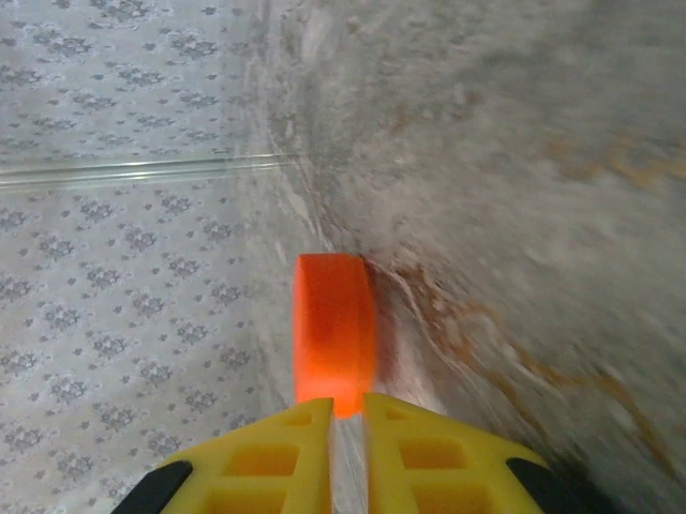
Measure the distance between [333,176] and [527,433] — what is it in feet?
0.346

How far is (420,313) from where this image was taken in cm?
10.0

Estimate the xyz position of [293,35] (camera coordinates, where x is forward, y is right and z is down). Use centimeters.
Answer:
(17.8, -2.2, -9.5)

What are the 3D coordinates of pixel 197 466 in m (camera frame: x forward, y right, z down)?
(0.063, -0.022, 0.032)

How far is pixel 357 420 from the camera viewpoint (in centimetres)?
16.2

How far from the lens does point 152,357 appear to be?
0.704 m

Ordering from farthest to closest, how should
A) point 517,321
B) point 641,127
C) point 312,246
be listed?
point 312,246
point 517,321
point 641,127

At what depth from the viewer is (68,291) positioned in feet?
2.250

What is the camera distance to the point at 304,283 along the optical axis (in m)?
0.120

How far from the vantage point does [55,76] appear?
482mm

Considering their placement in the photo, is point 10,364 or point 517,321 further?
point 10,364

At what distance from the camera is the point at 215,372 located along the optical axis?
728mm

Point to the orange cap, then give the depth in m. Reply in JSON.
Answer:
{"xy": [333, 330], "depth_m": 0.113}

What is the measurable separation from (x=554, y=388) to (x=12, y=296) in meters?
0.824

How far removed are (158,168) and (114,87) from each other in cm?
23.7

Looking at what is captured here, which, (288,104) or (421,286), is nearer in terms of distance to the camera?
(421,286)

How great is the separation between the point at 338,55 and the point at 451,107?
67 millimetres

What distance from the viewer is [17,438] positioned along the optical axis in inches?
24.91
